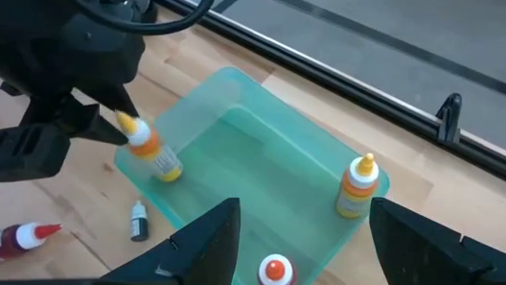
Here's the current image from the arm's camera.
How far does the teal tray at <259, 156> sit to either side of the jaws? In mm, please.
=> Looks like 43 millimetres left.
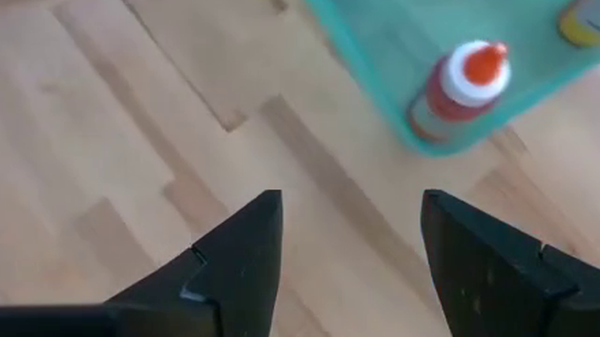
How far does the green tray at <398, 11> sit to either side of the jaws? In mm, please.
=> Looks like 44 millimetres right.
